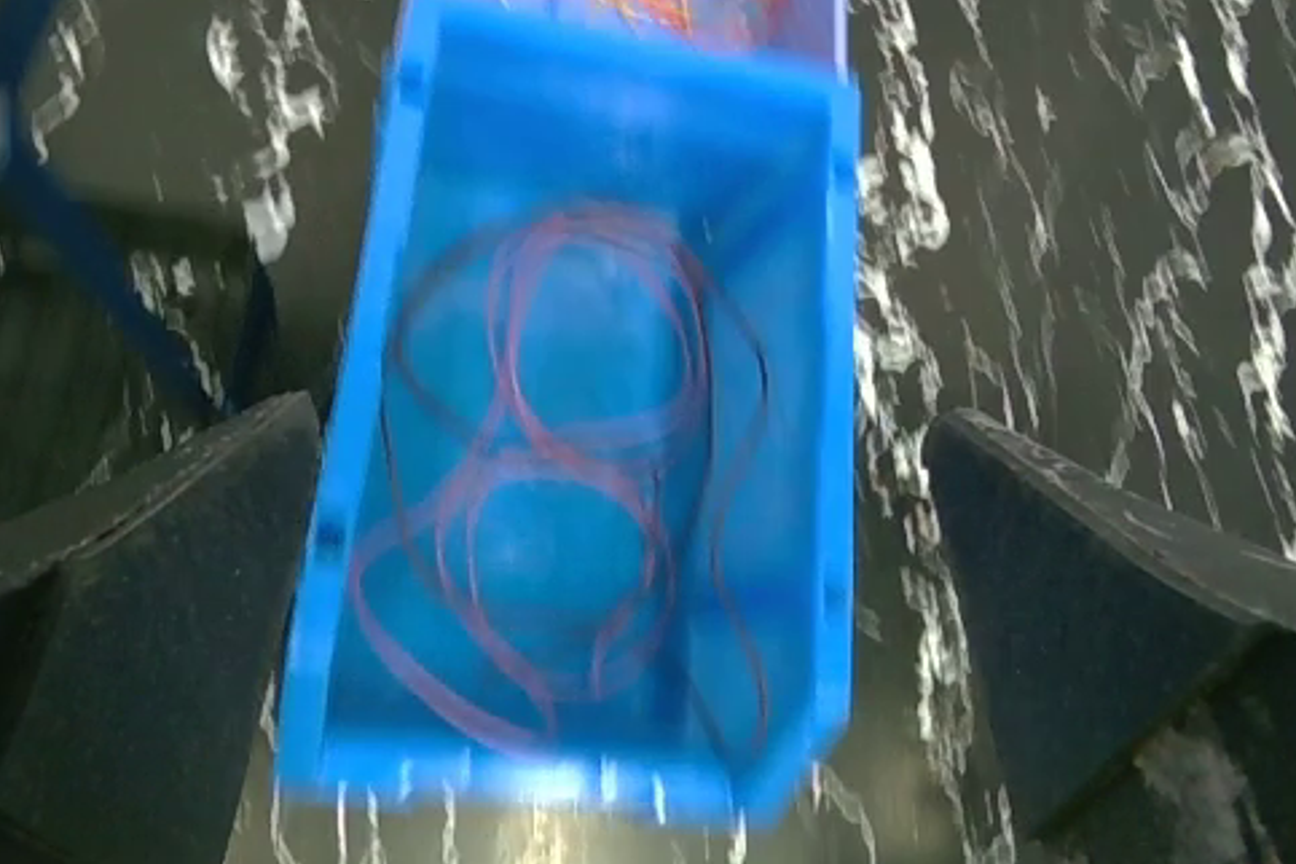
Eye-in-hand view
Side to side, the width of the blue bin at <516, 114> is about 0.149 m.
The longest measurement of the blue bin at <516, 114> is around 0.239 m.
